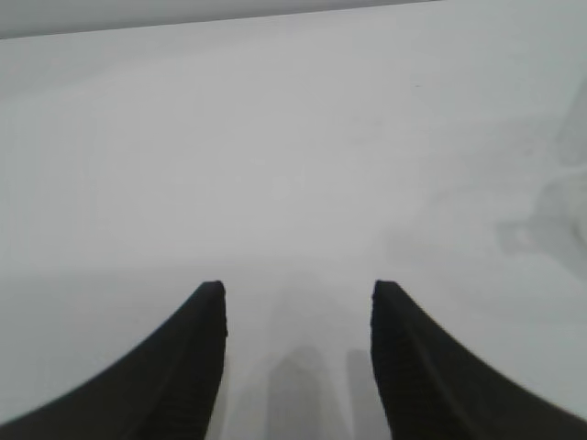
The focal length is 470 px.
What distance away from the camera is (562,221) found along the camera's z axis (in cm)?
19.5

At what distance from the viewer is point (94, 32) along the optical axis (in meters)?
0.35

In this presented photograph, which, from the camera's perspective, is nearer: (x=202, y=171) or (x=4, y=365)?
(x=4, y=365)

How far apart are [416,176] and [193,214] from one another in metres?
0.10

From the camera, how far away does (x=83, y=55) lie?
0.32 m

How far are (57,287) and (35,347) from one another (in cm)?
2.6

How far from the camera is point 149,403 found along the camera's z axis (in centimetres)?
6.9

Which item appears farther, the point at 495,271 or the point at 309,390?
the point at 495,271

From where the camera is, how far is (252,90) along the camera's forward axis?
0.28 m

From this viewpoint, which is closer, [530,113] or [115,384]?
[115,384]

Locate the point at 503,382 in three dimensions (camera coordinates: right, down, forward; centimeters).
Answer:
(3.3, 2.8, 7.8)

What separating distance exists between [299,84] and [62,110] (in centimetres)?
13.8

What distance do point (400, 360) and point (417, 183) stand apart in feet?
0.42

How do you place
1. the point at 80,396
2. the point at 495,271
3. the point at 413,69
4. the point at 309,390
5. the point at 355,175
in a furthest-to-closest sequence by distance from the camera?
the point at 413,69 > the point at 355,175 > the point at 495,271 > the point at 309,390 > the point at 80,396

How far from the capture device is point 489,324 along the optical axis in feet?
0.53

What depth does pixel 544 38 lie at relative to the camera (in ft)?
1.00

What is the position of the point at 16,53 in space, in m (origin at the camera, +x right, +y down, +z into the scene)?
(-0.196, -0.107, 0.331)

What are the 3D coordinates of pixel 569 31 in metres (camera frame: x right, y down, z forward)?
(0.176, -0.115, 0.312)

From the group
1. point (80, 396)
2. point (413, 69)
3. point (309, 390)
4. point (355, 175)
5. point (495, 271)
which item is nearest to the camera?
point (80, 396)

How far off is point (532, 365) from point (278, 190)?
0.12 meters

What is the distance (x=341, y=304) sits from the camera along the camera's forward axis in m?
0.17

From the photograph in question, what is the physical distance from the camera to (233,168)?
9.07 inches

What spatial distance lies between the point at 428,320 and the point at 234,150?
0.532 ft
